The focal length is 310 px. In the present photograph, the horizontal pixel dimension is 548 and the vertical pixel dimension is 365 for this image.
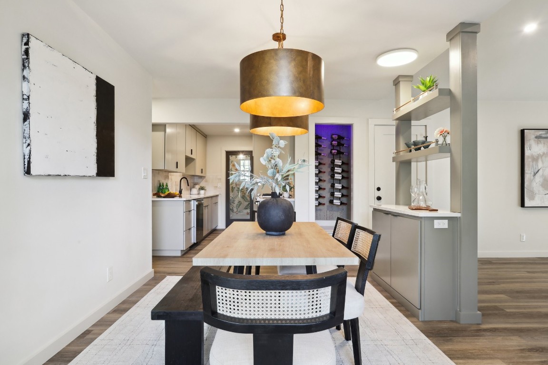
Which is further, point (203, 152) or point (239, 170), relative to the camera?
point (203, 152)

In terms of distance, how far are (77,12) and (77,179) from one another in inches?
49.4

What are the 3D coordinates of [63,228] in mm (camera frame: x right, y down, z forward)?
(-1451, 316, 2109)

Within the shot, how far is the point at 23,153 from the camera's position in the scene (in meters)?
1.77

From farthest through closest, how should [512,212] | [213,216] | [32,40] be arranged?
[213,216]
[512,212]
[32,40]

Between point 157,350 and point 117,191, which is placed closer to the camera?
point 157,350

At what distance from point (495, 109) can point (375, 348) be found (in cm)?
440

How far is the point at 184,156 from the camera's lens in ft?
19.1

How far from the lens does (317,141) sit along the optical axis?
620cm

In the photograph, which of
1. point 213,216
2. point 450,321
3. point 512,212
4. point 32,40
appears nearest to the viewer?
point 32,40

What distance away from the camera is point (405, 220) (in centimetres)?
275

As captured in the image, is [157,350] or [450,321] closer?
[157,350]

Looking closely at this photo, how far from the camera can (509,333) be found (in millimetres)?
2262

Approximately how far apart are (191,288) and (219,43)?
2215 mm

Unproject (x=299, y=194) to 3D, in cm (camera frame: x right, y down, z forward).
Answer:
(40, 19, 485)

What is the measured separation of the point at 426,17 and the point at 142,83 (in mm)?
2919

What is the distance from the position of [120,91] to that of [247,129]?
396cm

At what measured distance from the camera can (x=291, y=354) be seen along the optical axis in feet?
3.04

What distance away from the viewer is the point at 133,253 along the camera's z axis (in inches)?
126

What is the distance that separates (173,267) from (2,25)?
3.13 metres

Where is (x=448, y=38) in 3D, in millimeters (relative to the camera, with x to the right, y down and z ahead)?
(1511, -1252, 2658)

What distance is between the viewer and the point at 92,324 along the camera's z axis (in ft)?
7.91

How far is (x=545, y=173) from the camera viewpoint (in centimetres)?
464
